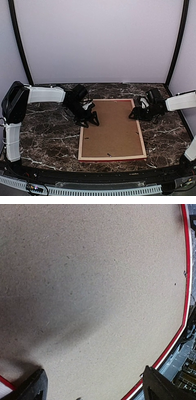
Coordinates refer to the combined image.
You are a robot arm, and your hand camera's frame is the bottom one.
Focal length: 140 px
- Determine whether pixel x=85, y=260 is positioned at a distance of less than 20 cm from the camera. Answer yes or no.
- yes
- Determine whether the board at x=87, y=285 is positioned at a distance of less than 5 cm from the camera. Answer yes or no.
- no
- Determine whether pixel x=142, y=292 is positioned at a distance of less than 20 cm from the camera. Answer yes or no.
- yes
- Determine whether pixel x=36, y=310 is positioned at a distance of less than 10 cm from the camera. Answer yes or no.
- yes
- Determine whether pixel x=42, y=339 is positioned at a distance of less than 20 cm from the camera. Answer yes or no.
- yes
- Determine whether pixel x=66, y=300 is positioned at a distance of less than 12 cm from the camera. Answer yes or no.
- yes
